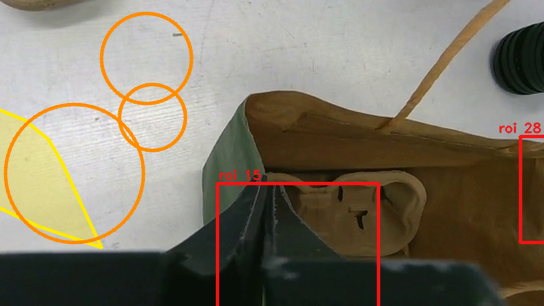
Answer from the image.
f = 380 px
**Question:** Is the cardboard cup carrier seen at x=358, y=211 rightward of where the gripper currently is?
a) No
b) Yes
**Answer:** b) Yes

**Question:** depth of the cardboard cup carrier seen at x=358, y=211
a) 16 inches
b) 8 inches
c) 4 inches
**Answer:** a) 16 inches

